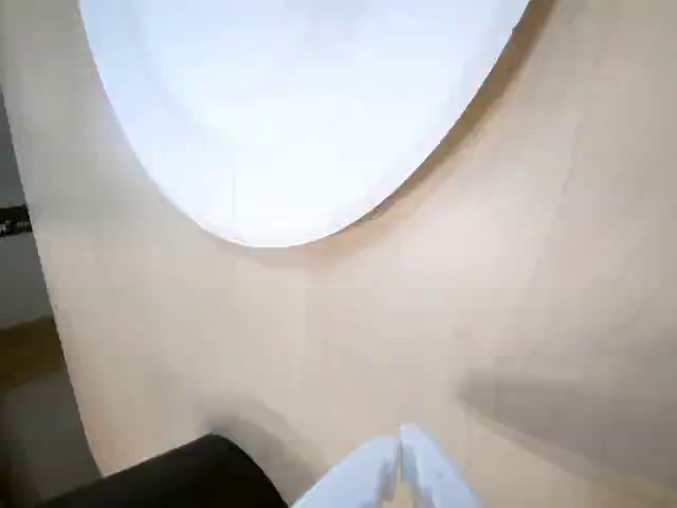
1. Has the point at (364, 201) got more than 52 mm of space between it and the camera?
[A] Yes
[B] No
[A] Yes
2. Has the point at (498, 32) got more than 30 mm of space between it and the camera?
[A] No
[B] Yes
[B] Yes
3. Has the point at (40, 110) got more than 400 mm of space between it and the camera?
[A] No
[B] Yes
[A] No
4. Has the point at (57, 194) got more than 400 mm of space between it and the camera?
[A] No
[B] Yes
[A] No
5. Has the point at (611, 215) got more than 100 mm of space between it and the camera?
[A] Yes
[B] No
[B] No
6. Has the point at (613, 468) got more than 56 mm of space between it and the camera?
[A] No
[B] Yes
[B] Yes
